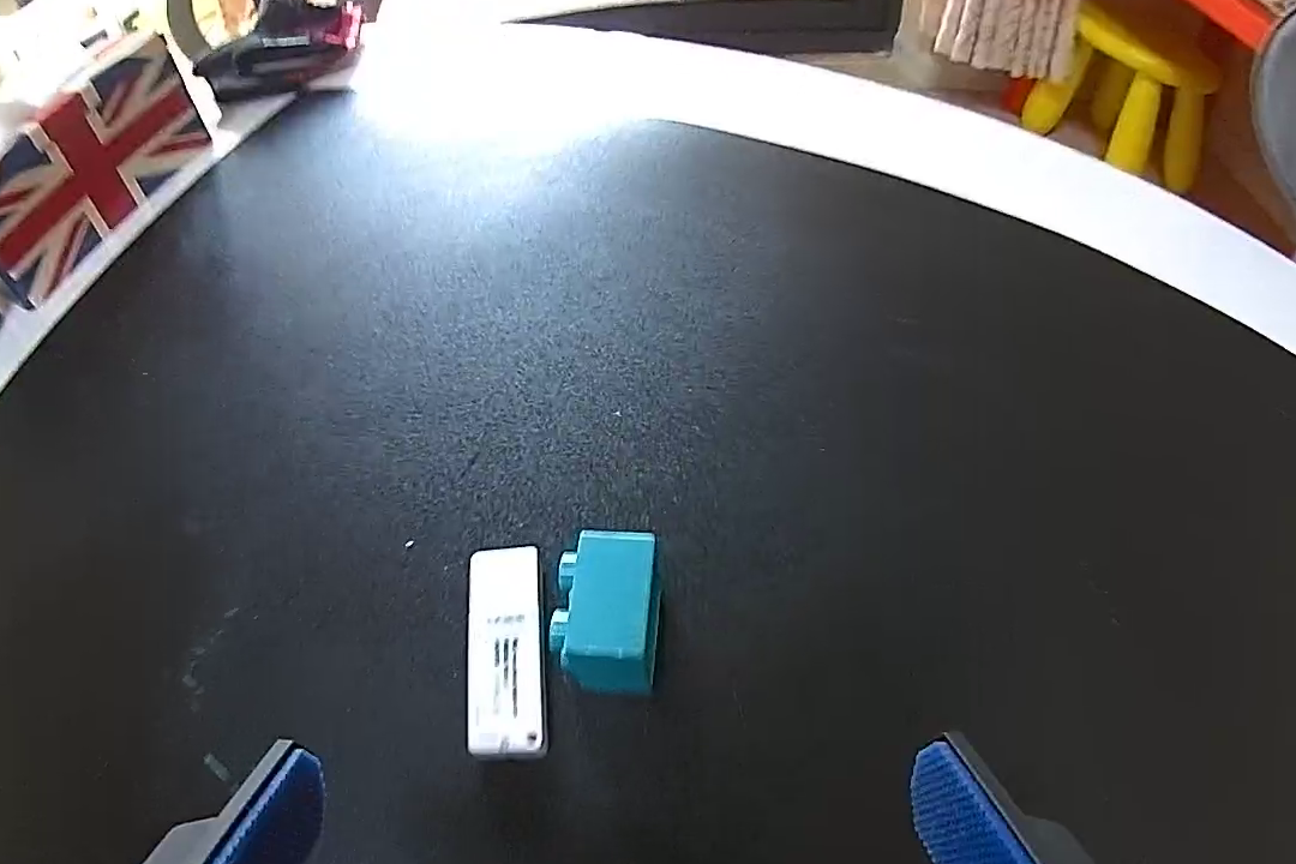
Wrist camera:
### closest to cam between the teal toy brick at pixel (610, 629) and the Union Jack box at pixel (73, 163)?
The teal toy brick is nearer the lens.

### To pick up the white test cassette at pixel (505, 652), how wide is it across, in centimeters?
About 2.1 cm.

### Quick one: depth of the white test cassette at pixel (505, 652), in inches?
About 7.6 in from the camera.

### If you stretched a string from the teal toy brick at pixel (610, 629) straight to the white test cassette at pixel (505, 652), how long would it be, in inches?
Estimated: 1.5 in.

